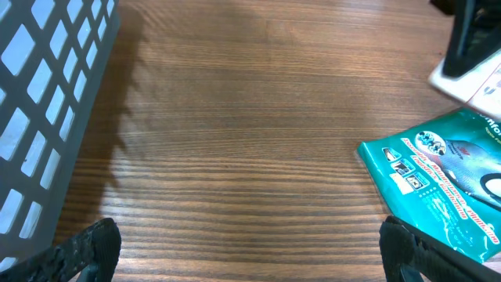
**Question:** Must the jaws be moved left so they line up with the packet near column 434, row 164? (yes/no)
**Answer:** no

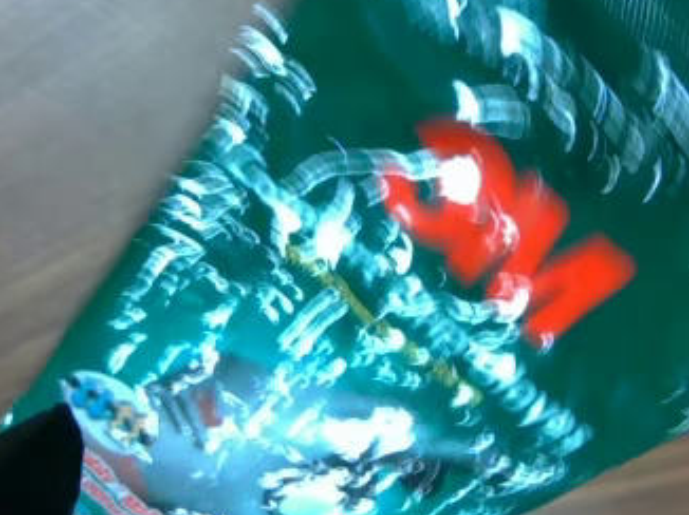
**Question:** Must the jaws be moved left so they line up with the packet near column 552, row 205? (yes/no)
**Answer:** no

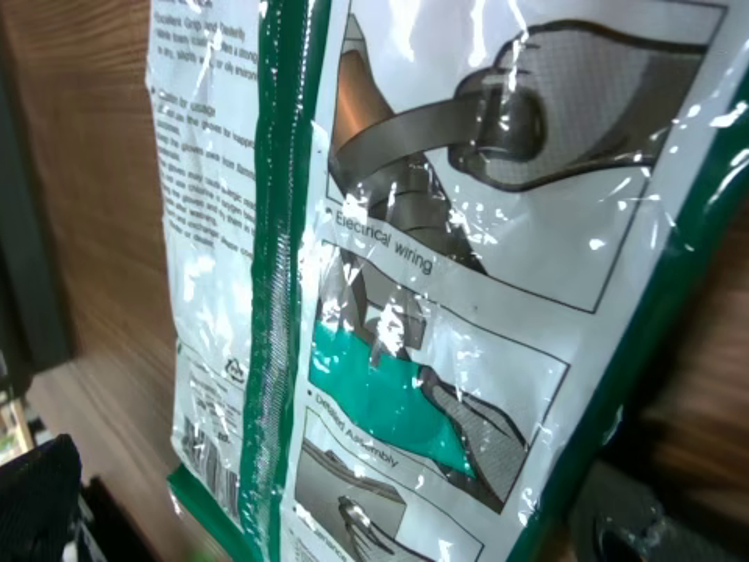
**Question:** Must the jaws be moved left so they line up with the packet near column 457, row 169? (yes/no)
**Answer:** no

